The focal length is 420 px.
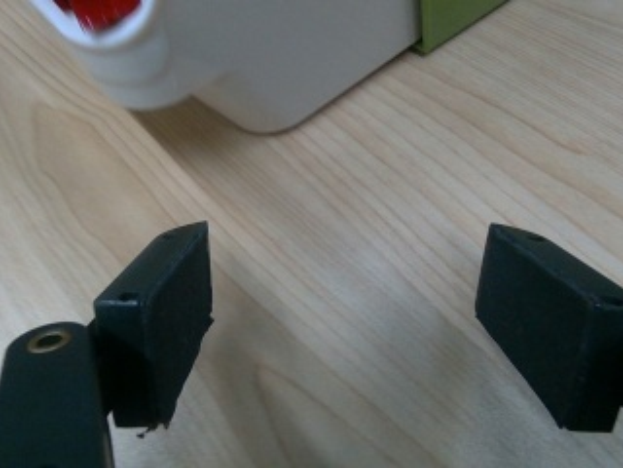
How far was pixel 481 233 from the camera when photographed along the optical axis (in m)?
0.129

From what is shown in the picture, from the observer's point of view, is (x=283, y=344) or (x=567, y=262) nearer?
(x=567, y=262)

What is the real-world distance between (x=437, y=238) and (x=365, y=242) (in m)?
0.022

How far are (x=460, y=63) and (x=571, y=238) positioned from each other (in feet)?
0.278

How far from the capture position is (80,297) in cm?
11.5

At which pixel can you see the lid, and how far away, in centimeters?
[456,20], 16.9 centimeters

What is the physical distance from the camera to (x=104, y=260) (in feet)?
0.397

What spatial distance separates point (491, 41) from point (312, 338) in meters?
0.150

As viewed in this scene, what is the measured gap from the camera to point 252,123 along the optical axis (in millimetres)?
138

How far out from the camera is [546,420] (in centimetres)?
10.2

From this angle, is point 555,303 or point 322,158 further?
point 322,158

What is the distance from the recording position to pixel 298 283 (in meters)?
0.119

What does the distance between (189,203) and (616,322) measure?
0.363ft

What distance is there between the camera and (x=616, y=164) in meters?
0.145

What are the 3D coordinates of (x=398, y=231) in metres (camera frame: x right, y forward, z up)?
(0.026, 0.129, 0.001)

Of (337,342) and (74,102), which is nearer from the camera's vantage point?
(337,342)

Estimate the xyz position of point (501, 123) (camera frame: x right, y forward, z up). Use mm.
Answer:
(69, 154, 40)

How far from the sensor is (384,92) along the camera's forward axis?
16.2 centimetres
